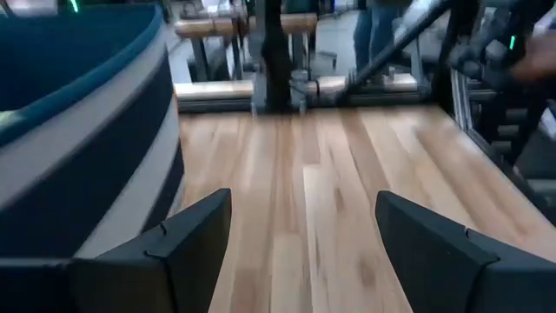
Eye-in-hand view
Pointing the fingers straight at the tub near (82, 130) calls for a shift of 13.3 cm to the left and 1.3 cm up.
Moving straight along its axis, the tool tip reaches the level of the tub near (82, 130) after 7.2 cm.
